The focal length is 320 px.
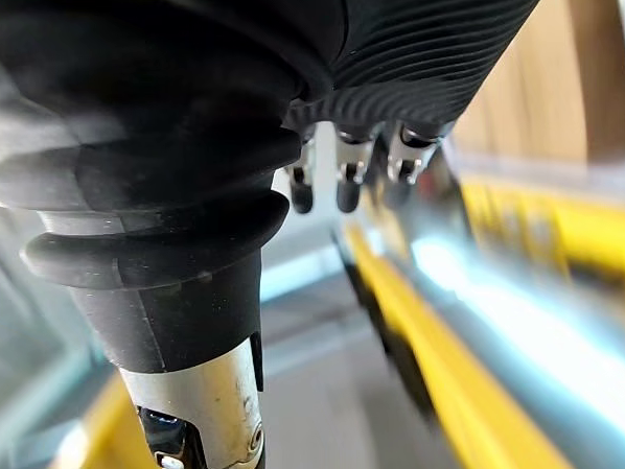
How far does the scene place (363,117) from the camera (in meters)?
0.10

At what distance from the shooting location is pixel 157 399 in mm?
84

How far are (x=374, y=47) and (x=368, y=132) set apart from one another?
0.06m

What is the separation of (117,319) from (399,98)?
9.7 centimetres

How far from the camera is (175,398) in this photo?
0.08 metres

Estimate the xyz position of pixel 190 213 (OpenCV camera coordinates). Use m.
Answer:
(-0.024, -0.004, 0.061)

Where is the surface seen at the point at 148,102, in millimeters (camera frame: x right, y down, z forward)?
(-25, -20, 48)

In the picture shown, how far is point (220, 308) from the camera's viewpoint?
78 millimetres

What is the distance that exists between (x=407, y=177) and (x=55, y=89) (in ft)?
0.46

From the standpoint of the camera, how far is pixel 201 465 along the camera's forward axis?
89mm

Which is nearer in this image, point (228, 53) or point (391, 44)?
point (228, 53)

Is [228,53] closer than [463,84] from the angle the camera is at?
Yes

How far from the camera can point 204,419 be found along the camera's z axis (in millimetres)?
87

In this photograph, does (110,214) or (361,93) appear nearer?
(110,214)

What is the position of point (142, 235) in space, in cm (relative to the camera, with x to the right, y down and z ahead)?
(-3.3, 0.0, 6.0)

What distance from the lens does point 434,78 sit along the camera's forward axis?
0.09 m

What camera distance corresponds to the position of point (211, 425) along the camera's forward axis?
0.09 m

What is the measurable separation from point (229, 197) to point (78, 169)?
0.03 metres

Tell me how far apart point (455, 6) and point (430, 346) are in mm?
490

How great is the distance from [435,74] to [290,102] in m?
0.04

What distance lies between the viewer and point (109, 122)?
0.05 metres
